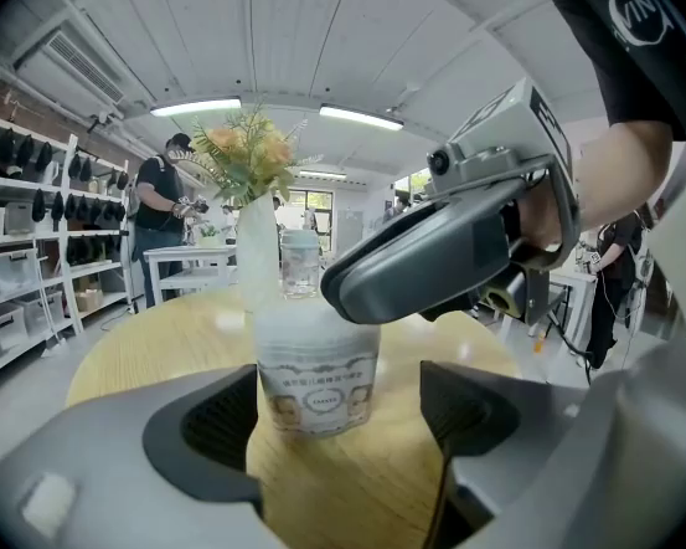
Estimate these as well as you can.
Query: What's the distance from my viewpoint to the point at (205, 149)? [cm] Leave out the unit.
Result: 20.0
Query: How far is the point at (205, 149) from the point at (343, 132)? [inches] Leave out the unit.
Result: 154.2
